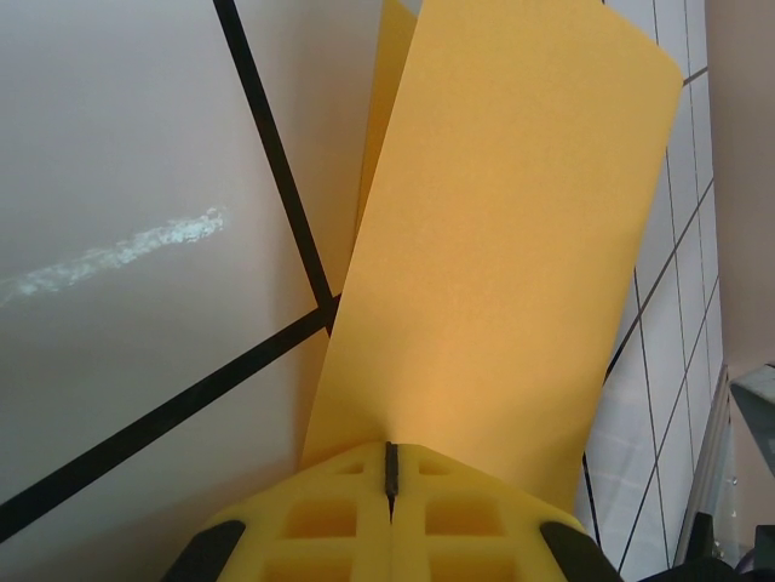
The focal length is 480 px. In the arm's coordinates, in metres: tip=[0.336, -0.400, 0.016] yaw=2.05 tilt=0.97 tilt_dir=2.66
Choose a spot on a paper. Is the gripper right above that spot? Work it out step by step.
Paper: pixel (526, 140)
Where the gripper would land: (364, 460)
Gap right in the image ≈ 0.015 m
Gap up in the image ≈ 0.064 m
Image right, in the arm's axes = (cos(yaw), sin(yaw)) = (cos(2.05), sin(2.05)) = (-0.461, 0.887)
Image up, in the arm's axes = (-sin(yaw), cos(yaw)) = (-0.887, -0.461)
Move = gap right × image right + gap up × image up = 0.015 × (-0.461, 0.887) + 0.064 × (-0.887, -0.461) = (-0.064, -0.016) m
New position = tip + move = (0.336, -0.400) + (-0.064, -0.016) = (0.272, -0.416) m
Length of the move = √((-0.064)² + (-0.016)²) = 0.066 m
Lined up (within 0.02 m)? 0.066 ≥ 0.02, so no
